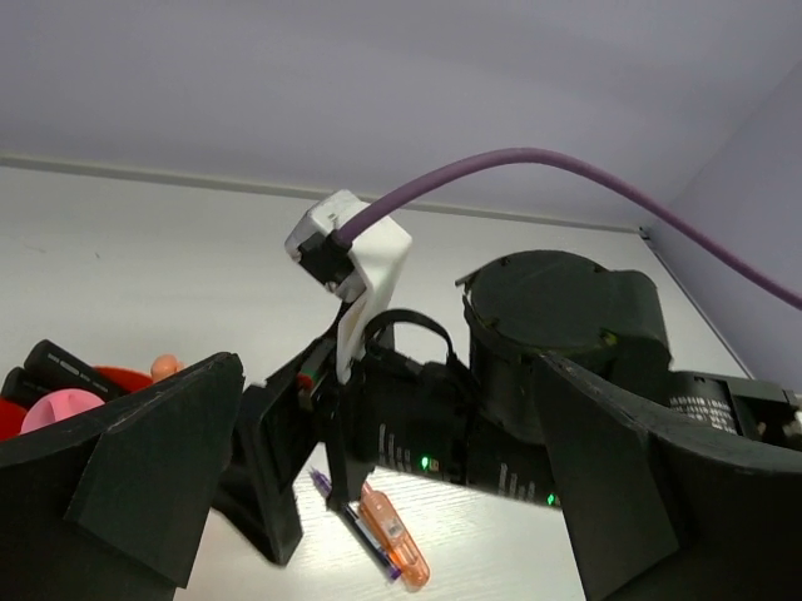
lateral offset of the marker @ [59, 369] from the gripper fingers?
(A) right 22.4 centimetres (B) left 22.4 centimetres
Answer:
(B) left 22.4 centimetres
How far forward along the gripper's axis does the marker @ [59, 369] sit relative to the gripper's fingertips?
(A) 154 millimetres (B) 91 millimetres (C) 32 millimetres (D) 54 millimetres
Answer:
(B) 91 millimetres
